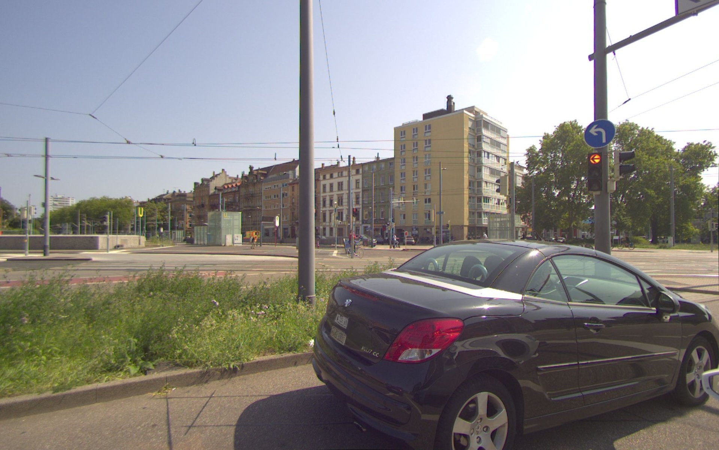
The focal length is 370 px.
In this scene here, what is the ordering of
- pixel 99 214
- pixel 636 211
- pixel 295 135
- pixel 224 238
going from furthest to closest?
pixel 636 211, pixel 224 238, pixel 99 214, pixel 295 135

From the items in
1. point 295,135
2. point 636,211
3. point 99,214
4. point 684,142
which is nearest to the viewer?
point 295,135

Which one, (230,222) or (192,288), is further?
(230,222)

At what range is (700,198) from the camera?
203 ft

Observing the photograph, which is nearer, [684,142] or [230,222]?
[230,222]

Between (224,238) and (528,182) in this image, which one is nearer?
(224,238)

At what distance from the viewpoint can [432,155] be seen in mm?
69274

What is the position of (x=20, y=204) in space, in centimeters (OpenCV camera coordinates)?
(-2263, -149, 2443)

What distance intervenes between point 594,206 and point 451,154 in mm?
28249

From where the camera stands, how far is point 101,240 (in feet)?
119

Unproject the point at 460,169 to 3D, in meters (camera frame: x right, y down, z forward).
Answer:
(17.40, -9.88, 65.34)

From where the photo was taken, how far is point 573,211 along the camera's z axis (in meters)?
64.1

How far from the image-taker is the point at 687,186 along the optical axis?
2355 inches

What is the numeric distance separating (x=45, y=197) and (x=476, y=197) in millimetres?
62509

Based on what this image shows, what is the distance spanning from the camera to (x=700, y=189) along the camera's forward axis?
200 ft

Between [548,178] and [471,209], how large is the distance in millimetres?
13773

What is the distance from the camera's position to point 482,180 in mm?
68418

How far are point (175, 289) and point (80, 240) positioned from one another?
125 ft

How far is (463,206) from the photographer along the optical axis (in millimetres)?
65706

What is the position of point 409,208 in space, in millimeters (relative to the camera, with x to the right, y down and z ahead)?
(9379, -3662, 72675)

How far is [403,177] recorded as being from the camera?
73.8 metres

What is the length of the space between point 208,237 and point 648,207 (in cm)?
6776

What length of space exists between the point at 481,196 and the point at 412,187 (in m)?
13.0
